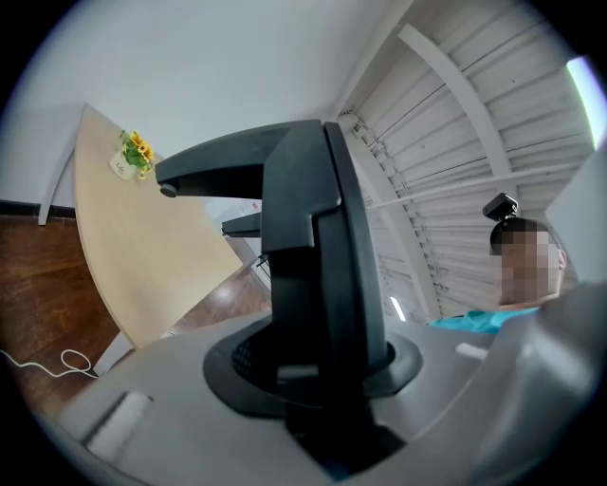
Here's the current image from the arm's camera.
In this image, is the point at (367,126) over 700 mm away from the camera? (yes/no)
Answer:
Yes.
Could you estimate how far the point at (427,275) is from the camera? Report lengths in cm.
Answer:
About 202.5 cm.
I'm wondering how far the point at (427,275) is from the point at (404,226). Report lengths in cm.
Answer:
About 108.3 cm.
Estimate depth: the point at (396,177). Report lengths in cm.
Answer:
About 162.7 cm.
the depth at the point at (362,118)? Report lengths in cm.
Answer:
About 141.3 cm.
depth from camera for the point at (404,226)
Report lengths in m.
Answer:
About 1.852 m.
